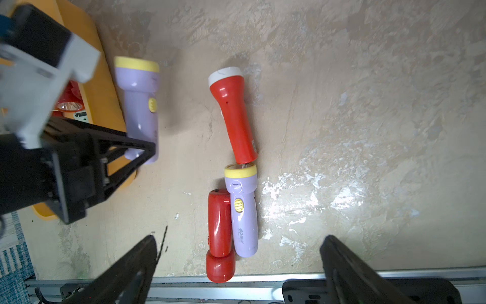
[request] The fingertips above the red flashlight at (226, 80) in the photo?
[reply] No.
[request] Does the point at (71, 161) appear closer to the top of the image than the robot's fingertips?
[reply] Yes.
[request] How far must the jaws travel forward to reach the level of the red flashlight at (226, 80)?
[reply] The red flashlight at (226, 80): 16.3 centimetres.
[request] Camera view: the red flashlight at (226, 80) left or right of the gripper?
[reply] I'm going with left.
